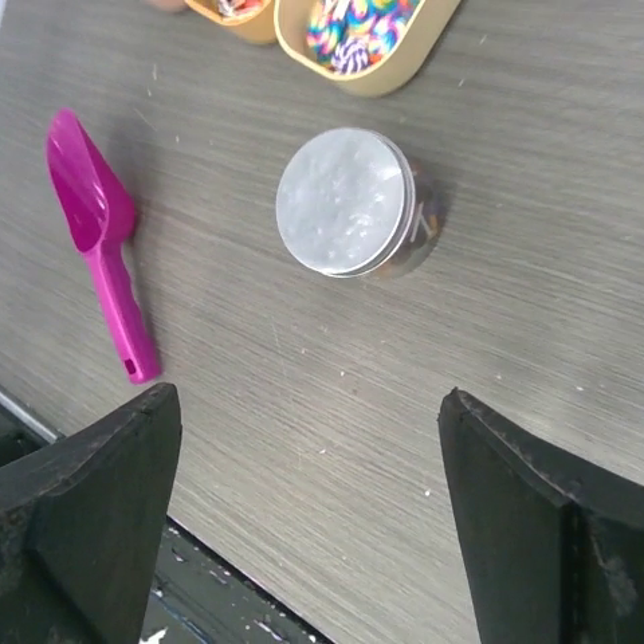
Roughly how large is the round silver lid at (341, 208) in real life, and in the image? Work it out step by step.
Physical span ≈ 8.1 cm
Endpoints: (341, 129), (341, 274)
Span in the image = 274 - 129 = 145 px
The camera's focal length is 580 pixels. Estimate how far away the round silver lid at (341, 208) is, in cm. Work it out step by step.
Depth = focal length * physical span / span in the image = 580 * 8.1 / 145 = 32.4 cm
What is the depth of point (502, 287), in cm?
34.6
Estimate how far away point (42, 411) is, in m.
0.554
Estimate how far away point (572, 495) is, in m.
0.077
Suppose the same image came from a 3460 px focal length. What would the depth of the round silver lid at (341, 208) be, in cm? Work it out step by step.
Depth = focal length * physical span / span in the image = 3460 * 8.1 / 145 = 193.3 cm
